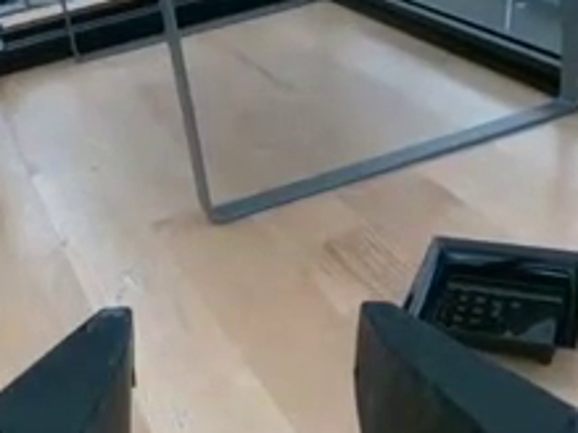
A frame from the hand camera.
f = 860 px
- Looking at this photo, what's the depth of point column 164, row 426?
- It's about 317 mm away.
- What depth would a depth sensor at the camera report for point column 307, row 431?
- 310 mm.
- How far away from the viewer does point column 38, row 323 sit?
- 379 mm from the camera.
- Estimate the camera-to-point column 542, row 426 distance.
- About 76 mm.
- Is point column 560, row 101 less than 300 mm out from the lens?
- no
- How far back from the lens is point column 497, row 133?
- It's about 498 mm away.
